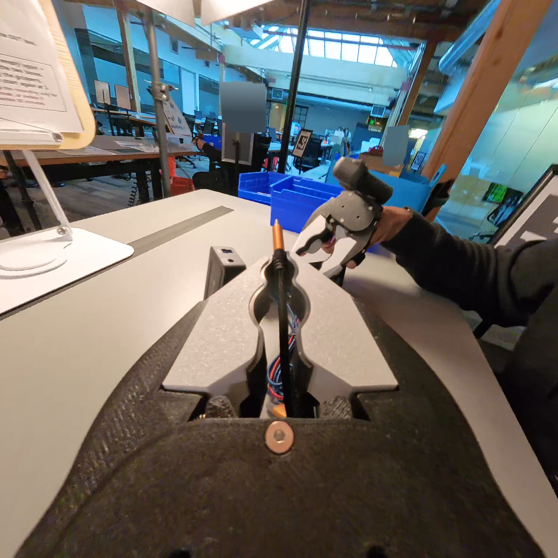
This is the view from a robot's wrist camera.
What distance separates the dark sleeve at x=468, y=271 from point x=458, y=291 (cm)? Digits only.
3.9

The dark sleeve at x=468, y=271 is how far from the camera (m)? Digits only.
0.402

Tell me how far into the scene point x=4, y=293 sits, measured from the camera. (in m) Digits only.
0.285

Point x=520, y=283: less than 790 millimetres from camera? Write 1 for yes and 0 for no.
1

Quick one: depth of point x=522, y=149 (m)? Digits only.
2.957

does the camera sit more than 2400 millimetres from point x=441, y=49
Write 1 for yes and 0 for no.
1

